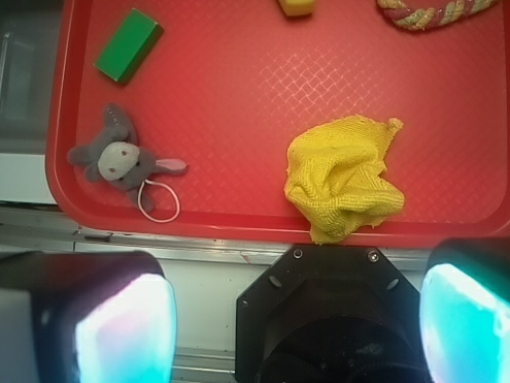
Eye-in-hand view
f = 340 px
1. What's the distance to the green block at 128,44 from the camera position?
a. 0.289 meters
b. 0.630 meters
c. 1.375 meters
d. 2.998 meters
a
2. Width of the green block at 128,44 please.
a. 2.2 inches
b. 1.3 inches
b
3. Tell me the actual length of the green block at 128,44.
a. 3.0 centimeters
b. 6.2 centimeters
b
